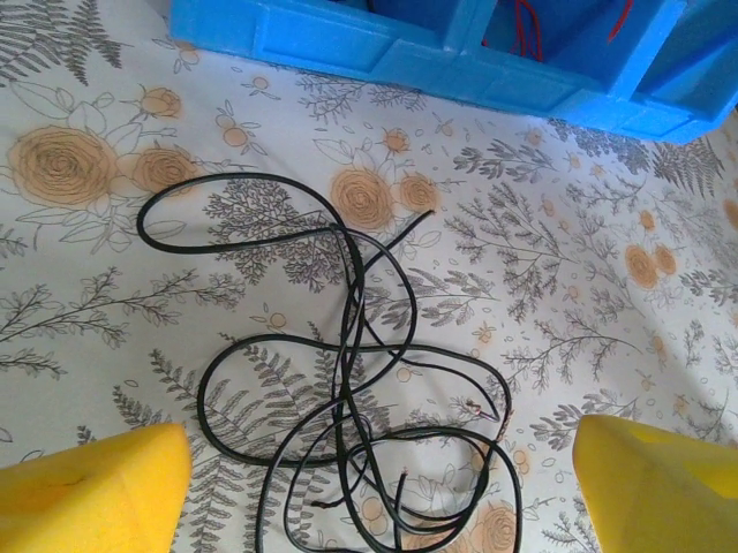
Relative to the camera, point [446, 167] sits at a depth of 0.307 m.
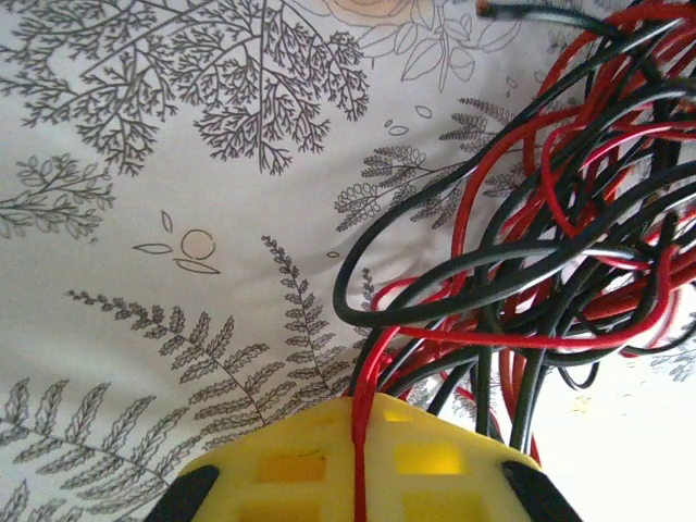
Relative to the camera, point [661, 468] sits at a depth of 0.164 m.
